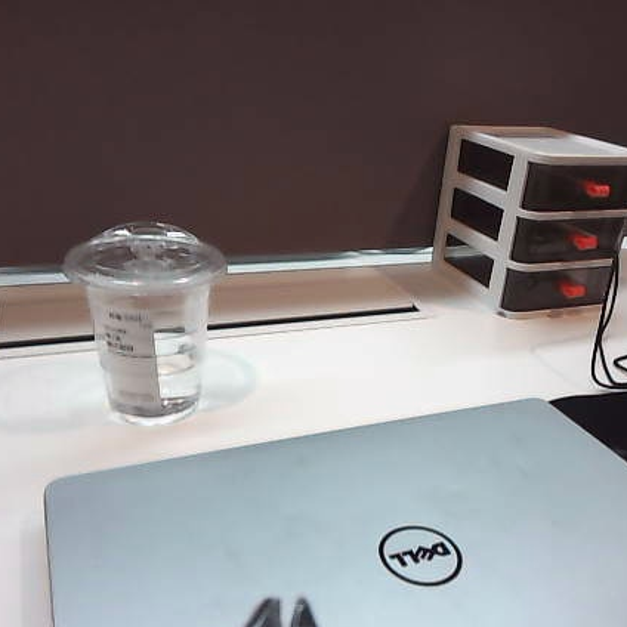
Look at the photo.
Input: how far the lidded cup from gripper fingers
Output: 33.1 cm
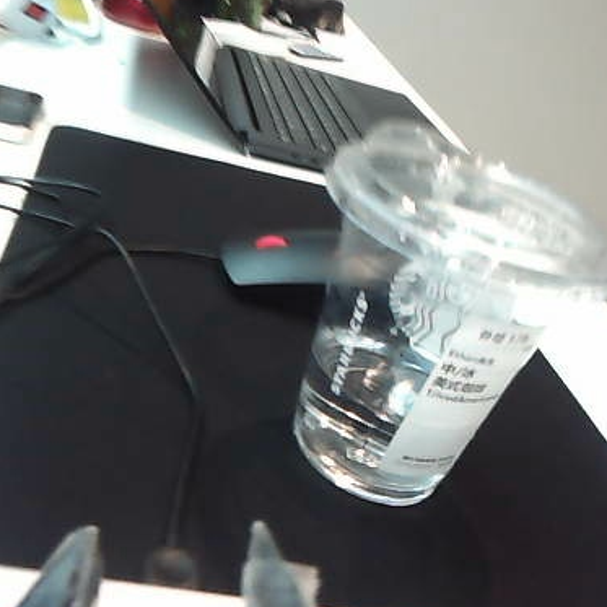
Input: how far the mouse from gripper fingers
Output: 27.4 cm
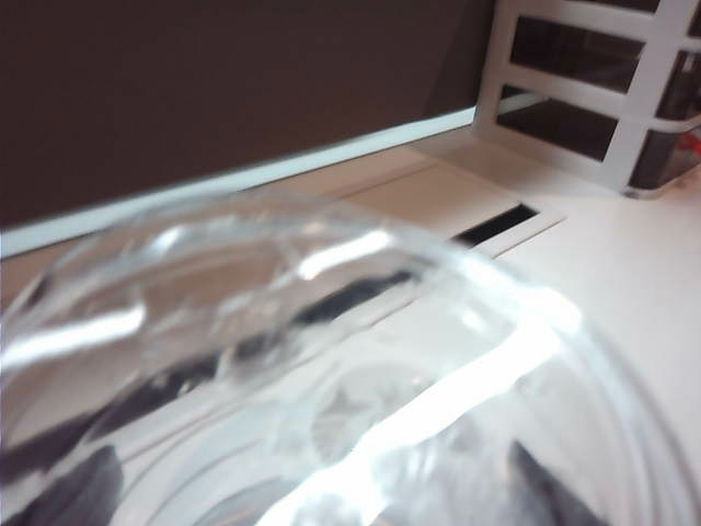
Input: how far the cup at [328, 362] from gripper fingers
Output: 12.1 cm
